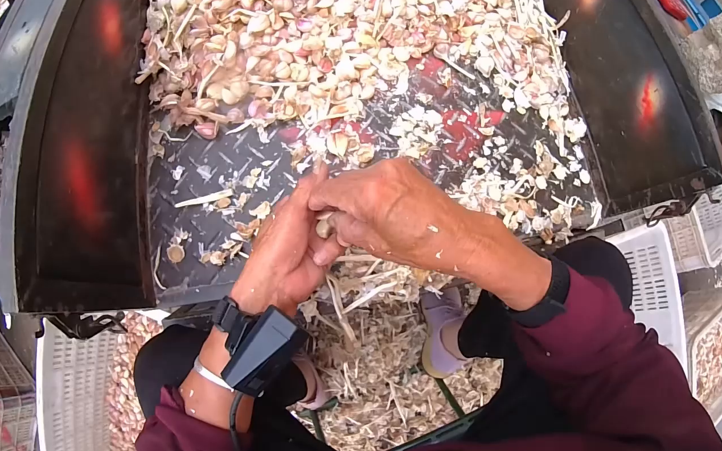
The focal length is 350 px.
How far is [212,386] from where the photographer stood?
0.246 meters

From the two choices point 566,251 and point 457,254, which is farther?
point 566,251

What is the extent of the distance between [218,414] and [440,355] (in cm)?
52.4

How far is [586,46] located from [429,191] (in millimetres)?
428

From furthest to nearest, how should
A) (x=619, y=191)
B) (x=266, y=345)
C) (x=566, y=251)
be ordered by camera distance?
1. (x=619, y=191)
2. (x=566, y=251)
3. (x=266, y=345)

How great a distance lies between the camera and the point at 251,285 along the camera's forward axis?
10.70 inches

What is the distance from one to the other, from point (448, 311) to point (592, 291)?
0.469 meters

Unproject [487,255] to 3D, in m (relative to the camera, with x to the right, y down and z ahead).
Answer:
(0.089, 0.022, 0.237)

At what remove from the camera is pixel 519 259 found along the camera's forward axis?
0.240m

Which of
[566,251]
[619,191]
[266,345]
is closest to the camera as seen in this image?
[266,345]

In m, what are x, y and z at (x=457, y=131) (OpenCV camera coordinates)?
(0.132, -0.130, 0.461)

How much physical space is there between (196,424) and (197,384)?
3.5 centimetres

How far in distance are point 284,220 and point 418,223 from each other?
114 mm

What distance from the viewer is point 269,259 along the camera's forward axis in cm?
27.5

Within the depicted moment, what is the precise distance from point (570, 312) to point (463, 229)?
4.29 inches

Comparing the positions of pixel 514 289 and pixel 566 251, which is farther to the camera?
pixel 566 251

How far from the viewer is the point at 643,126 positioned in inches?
13.67

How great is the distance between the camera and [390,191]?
231 millimetres

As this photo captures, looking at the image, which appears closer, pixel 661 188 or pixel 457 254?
pixel 457 254

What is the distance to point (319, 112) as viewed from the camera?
1.422 ft

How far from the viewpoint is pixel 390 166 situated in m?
0.237

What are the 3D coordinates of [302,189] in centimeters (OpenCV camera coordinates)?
(-5.1, -3.1, 29.9)

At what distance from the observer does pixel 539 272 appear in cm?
24.1
